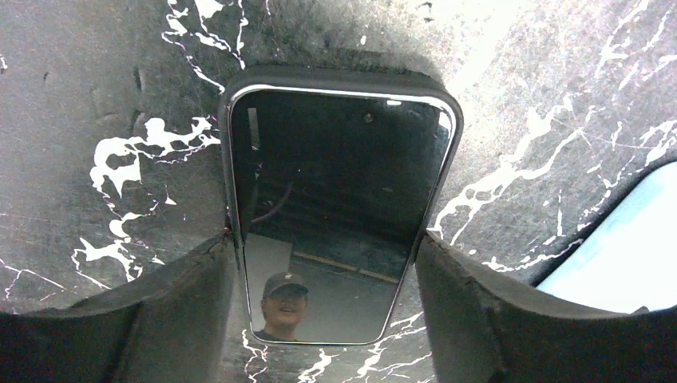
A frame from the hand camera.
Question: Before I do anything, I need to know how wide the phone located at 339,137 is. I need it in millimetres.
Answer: 76 millimetres.

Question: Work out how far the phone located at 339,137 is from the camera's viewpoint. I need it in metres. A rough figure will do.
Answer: 0.11 metres.

